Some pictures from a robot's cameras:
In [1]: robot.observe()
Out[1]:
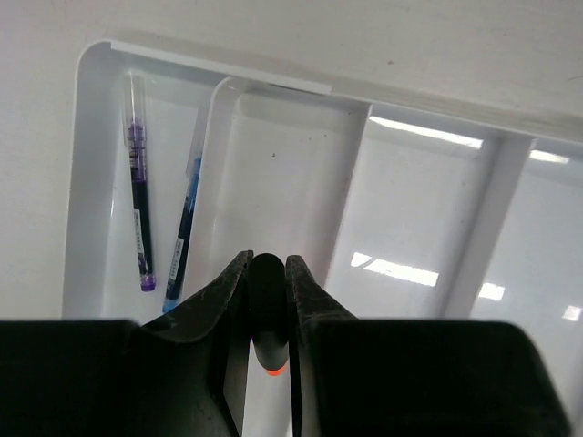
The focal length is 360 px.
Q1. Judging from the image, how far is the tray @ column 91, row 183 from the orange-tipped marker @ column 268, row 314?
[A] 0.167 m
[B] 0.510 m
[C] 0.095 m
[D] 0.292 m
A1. [A] 0.167 m

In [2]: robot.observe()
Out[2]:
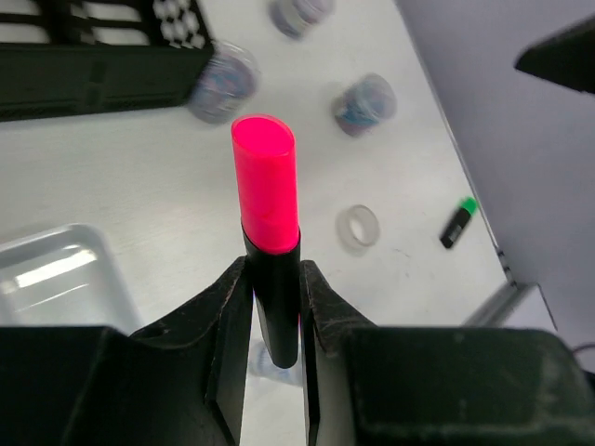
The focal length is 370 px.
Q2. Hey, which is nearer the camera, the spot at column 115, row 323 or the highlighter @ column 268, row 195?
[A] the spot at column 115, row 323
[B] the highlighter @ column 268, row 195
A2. [B] the highlighter @ column 268, row 195

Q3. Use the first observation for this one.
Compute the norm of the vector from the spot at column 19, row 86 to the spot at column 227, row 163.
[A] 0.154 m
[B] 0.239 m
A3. [A] 0.154 m

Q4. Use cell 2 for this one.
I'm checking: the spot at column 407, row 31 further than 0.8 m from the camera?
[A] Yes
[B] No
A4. [B] No

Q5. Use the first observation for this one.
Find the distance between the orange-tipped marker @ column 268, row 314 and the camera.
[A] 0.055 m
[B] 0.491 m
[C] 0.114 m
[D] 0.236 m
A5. [C] 0.114 m

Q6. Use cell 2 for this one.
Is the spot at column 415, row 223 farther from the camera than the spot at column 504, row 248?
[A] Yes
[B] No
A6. [B] No

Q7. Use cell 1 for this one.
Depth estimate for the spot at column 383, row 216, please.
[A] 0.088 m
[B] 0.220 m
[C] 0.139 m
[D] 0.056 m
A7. [B] 0.220 m

